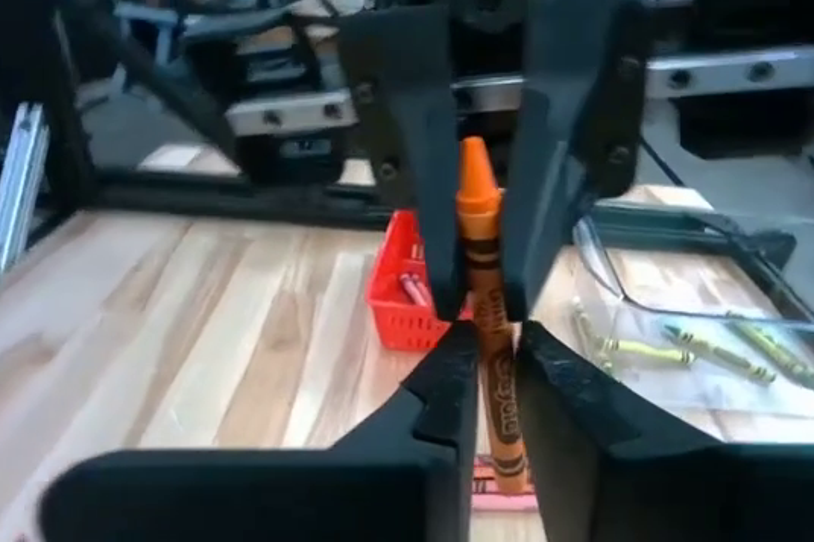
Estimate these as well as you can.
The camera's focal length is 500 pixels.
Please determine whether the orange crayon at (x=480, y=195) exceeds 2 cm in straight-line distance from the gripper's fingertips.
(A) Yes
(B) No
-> (A)
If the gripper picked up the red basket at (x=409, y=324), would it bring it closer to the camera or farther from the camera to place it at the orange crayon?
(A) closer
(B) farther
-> (A)
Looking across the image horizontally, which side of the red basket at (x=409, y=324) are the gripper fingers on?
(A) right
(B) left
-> (A)
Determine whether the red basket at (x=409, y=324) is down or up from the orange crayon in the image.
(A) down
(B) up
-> (A)
